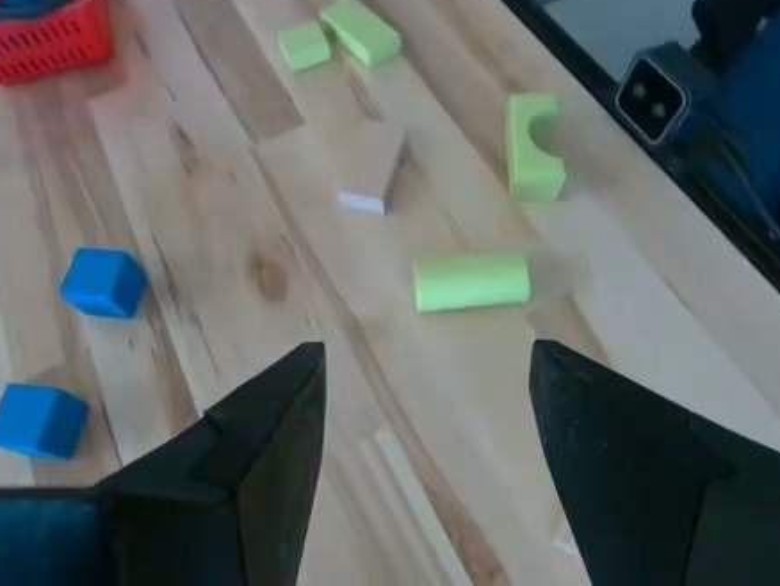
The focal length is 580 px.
What's the along-axis gap between the gripper tips and the tan wooden block at (373, 146) (metres)?
0.278 m

quick one: wrist camera frame, up or down for the fingers to point at the light green cube at (365, 34)
up

From the wrist cam's point of view, where is the tan wooden block at (373, 146) relative to the gripper's aim, horizontally and vertically (metres)?
0.018 m to the left, 0.004 m up

Hey, is the blue block at (104, 282) within 0.4 m of your fingertips right now? Yes or no?
yes

